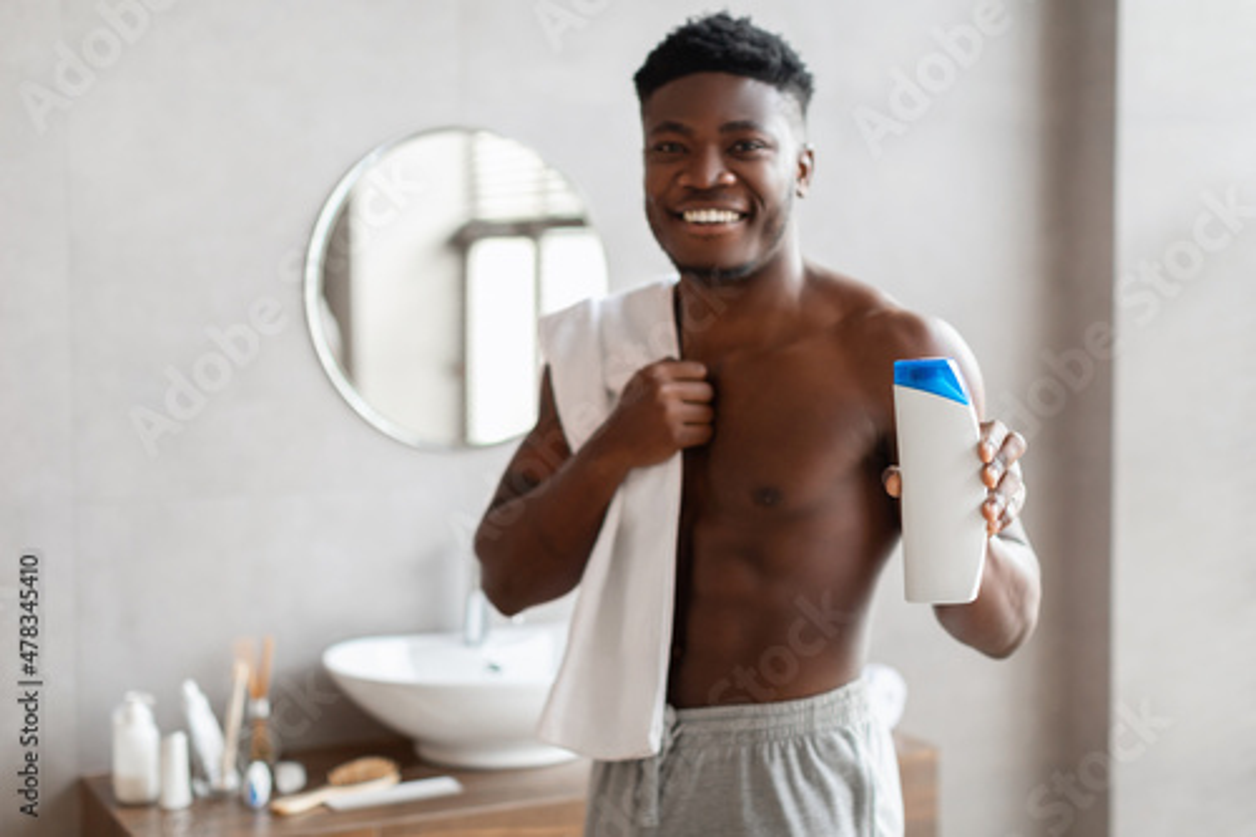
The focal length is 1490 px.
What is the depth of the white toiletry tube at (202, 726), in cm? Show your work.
Opposite edges: (190, 678), (218, 783)
Actual size ≈ 17.4 cm
Size in the image = √((218 - 190)² + (783 - 678)²) = 109 px
Depth = focal length × actual size / size in the image = 1490 × 17.4 / 109 = 237.9 cm
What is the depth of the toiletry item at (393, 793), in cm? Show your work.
Opposite edges: (323, 804), (461, 783)
Actual size ≈ 21.7 cm
Size in the image = √((461 - 323)² + (804 - 783)²) = 140 px
Depth = focal length × actual size / size in the image = 1490 × 21.7 / 140 = 230.9 cm
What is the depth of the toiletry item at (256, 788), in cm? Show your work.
Opposite edges: (258, 760), (255, 810)
Actual size ≈ 7.8 cm
Size in the image = √((258 - 255)² + (810 - 760)²) = 50 px
Depth = focal length × actual size / size in the image = 1490 × 7.8 / 50 = 232.4 cm
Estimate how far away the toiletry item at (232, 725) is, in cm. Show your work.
Opposite edges: (245, 657), (226, 793)
Actual size ≈ 22.2 cm
Size in the image = √((245 - 226)² + (793 - 657)²) = 137 px
Depth = focal length × actual size / size in the image = 1490 × 22.2 / 137 = 241.4 cm
